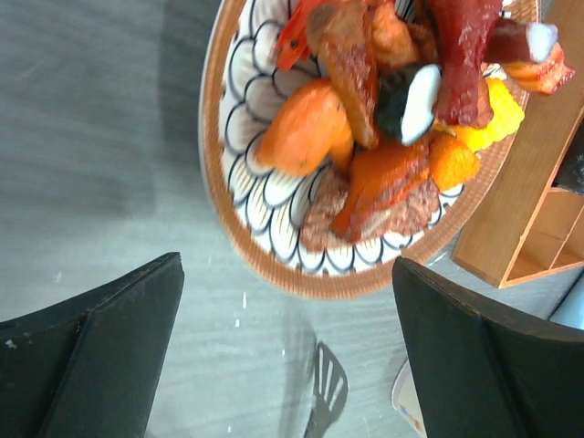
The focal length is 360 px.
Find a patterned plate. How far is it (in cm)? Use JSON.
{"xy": [262, 204], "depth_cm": 17.6}
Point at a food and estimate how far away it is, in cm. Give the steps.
Position in the image: (297, 140)
Endpoints: (304, 86), (304, 175)
Apparent size = 175 - 86 = 89 px
Real size: about 4.0 cm
Distance from the camera = focal length * real size / apparent size = 360 * 4.0 / 89 = 16.2 cm
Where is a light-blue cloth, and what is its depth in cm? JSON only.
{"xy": [568, 315], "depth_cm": 55.1}
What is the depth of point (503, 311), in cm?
8.7
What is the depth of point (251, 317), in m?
0.231
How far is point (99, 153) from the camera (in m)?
0.147
